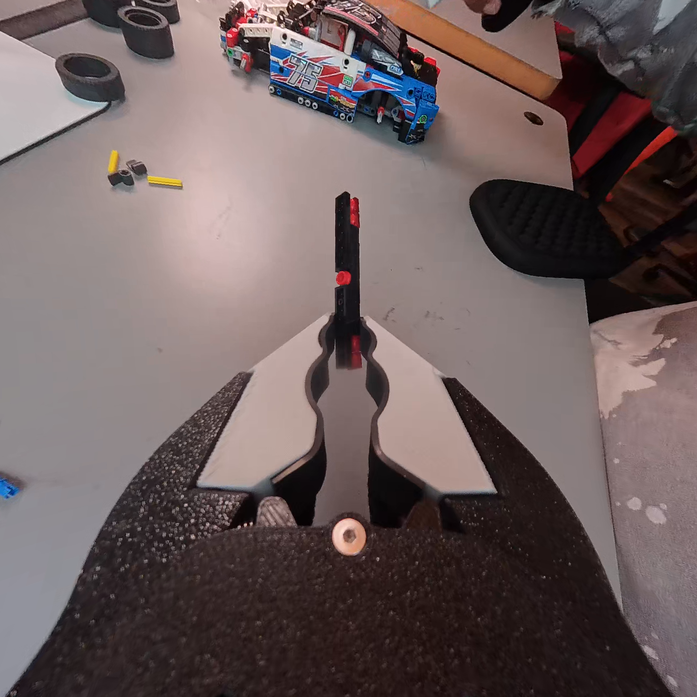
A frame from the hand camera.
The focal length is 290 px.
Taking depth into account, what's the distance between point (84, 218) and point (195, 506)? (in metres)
0.239

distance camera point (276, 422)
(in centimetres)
7.9

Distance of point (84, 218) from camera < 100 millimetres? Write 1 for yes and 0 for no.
0

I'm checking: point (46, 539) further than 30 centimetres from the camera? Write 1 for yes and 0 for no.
0

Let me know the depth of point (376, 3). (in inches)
18.5

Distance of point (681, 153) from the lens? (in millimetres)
2499

